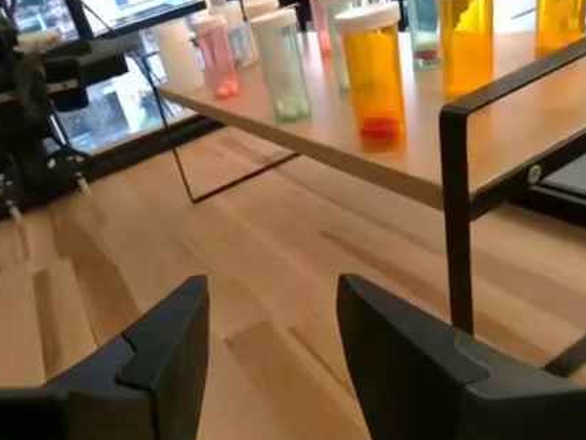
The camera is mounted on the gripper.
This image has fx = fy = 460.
Question: Tool frame: the white cap at (367, 17)'s up/down offset from the tool axis? Roughly is fine.
Answer: 65 millimeters up

Question: How far am I from the bottle at (273, 27), measured at the fingertips? Roughly is fine.
Answer: 194 millimeters

Question: How far ahead of the fingertips is the white cap at (367, 17), measured along the gripper's pointing direction? Roughly is fine.
Answer: 110 millimeters

Question: left/right distance from the fingertips to the white cap at (367, 17)
Roughly is fine.
Answer: 43 millimeters to the right

